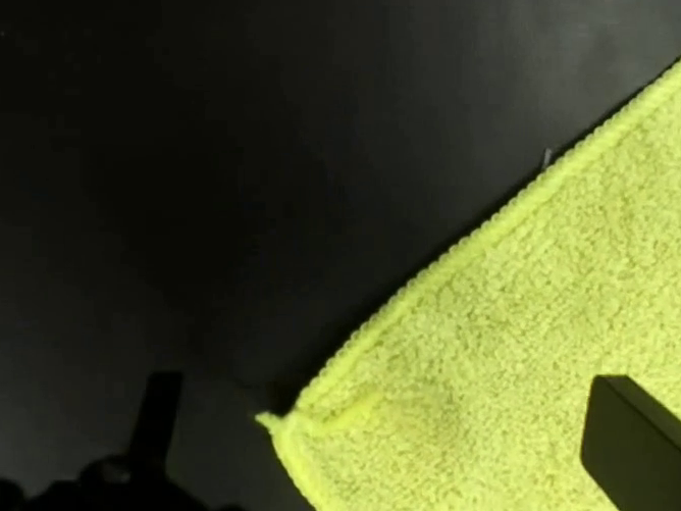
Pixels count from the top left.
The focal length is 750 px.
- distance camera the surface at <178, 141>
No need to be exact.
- 0.17 metres.
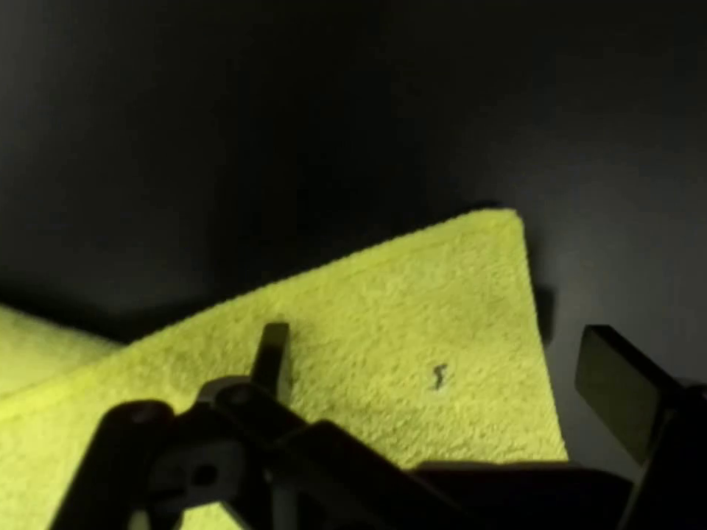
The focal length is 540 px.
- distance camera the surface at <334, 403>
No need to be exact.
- 0.16 metres.
